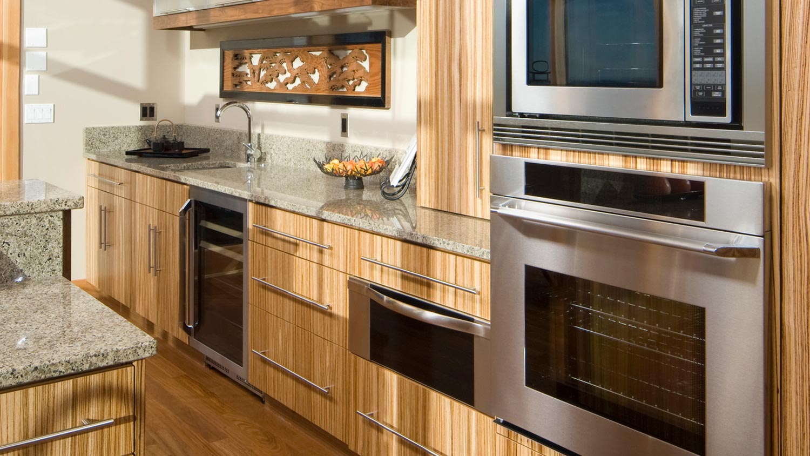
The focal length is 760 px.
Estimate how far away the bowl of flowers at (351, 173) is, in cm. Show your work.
Opposite edges: (314, 162), (390, 160)
Physical span ≈ 29.9 cm
Span in the image = √((390 − 314)² + (162 − 160)²) = 76 px
Depth = focal length × physical span / span in the image = 760 × 29.9 / 76 = 299.0 cm
